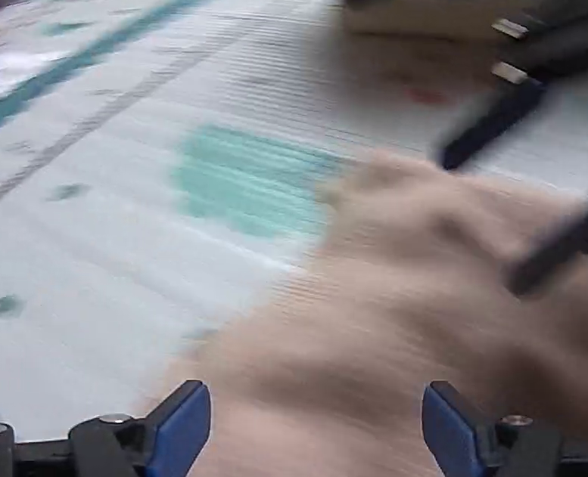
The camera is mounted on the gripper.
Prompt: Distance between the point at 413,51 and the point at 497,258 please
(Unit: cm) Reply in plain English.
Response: The actual distance between the point at 413,51 and the point at 497,258 is close to 27.6 cm.

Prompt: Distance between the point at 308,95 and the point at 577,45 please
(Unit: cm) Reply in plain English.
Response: The actual distance between the point at 308,95 and the point at 577,45 is close to 24.7 cm.

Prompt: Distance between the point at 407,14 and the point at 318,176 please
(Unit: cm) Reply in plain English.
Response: The actual distance between the point at 407,14 and the point at 318,176 is close to 26.0 cm.

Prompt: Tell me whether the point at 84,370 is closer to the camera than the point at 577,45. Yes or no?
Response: No.

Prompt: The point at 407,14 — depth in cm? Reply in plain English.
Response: Measured from the camera, the point at 407,14 is 49.5 cm away.

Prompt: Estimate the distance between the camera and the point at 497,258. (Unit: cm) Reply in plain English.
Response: Measured from the camera, the point at 497,258 is 22.6 cm away.

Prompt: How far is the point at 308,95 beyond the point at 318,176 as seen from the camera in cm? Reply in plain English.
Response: The depth offset of the point at 308,95 relative to the point at 318,176 is 7.5 cm.

